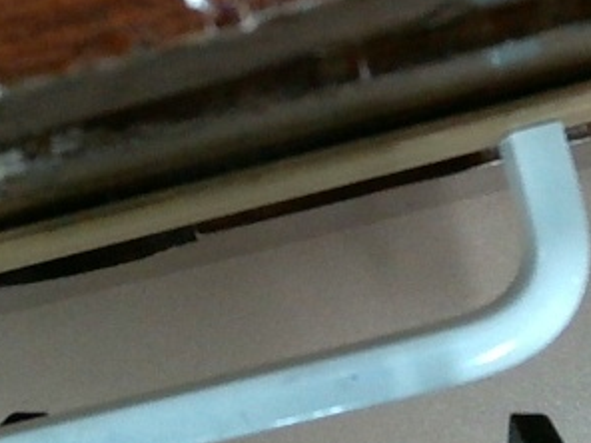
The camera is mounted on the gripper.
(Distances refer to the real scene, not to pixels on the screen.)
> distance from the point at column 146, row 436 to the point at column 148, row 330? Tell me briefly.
They're about 16.4 centimeters apart.
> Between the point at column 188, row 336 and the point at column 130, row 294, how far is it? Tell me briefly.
2.5 centimeters or so.
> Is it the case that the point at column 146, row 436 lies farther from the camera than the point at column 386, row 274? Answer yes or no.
No.
